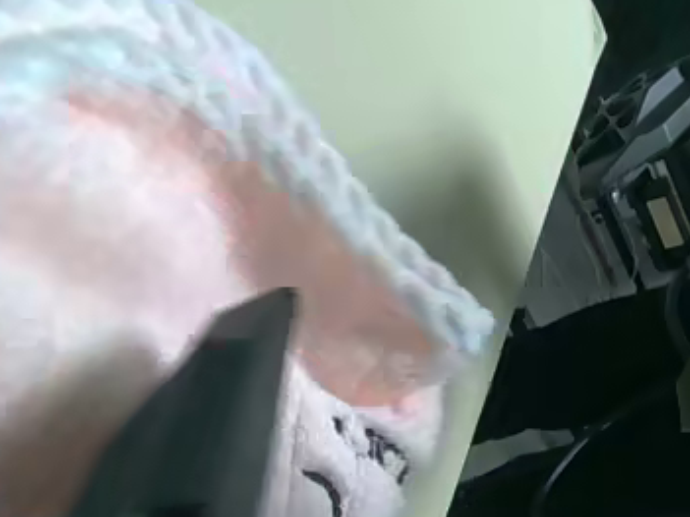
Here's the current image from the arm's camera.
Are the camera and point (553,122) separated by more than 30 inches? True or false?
False

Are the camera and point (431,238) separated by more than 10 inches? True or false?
True

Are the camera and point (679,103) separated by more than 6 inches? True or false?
True

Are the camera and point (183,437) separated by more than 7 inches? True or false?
False

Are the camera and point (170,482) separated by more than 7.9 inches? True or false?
False

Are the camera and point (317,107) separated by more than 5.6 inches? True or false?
True

